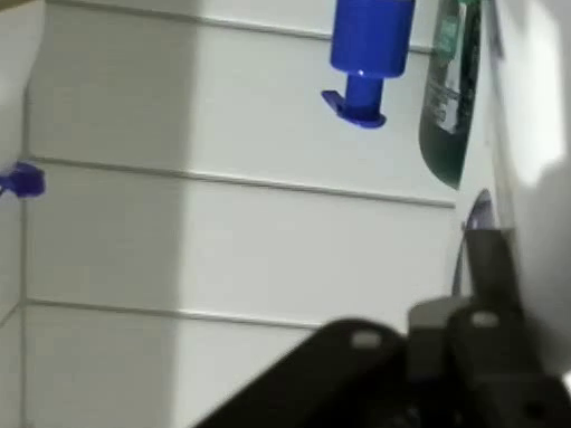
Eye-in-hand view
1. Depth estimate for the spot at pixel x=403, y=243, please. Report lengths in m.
The camera is 0.401m from the spot at pixel x=403, y=243.
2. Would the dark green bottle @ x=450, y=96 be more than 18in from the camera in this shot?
No
